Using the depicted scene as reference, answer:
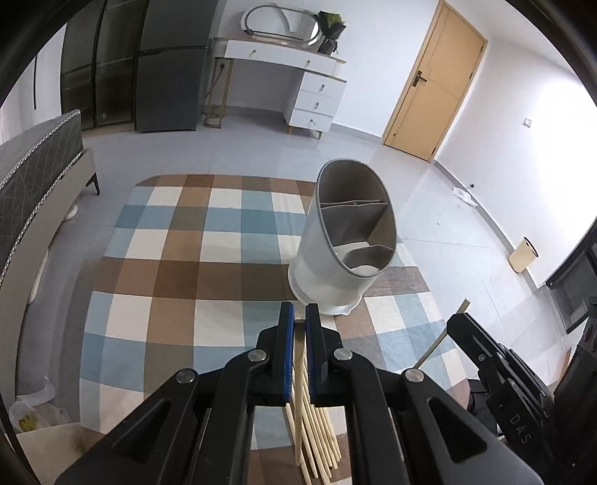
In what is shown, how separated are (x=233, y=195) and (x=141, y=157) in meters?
1.071

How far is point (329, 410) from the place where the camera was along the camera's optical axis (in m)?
0.226

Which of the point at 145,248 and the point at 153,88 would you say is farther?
the point at 153,88

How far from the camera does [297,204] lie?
0.464 metres

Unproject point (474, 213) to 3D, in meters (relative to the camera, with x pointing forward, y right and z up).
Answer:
(1.892, 1.886, 0.432)

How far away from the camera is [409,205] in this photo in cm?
142.1

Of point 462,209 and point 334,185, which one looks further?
point 462,209

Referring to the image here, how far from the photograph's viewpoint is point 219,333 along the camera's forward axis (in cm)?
25.7

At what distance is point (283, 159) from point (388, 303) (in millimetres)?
1210

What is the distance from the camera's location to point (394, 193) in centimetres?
145.9

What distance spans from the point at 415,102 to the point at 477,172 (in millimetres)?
1080

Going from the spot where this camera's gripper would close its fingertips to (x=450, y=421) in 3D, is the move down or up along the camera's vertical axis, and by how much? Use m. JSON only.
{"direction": "down", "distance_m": 0.017}

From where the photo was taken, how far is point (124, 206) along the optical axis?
339 mm

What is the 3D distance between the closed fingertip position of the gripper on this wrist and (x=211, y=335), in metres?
0.172

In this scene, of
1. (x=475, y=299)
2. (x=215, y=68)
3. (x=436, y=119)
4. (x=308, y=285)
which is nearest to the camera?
(x=308, y=285)

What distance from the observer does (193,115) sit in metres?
1.275

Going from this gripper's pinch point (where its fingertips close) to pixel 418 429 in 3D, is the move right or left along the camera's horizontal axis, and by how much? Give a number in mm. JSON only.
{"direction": "right", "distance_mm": 35}

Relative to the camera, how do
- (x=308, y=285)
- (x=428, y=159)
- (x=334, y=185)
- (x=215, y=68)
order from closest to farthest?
(x=334, y=185), (x=308, y=285), (x=215, y=68), (x=428, y=159)

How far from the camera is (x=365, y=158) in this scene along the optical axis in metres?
1.773

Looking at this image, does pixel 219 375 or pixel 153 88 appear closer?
pixel 219 375

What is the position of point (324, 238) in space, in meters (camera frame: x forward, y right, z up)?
(0.223, 0.026, 0.015)

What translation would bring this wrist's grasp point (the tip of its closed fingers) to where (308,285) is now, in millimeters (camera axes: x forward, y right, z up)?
(149, 13, -3)

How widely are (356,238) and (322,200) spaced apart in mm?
80

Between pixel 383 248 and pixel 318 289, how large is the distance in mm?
92

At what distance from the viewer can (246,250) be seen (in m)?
0.352

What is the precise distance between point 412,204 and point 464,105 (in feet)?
6.724

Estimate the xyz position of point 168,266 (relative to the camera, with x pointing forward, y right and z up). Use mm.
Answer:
(294, -185, -18)
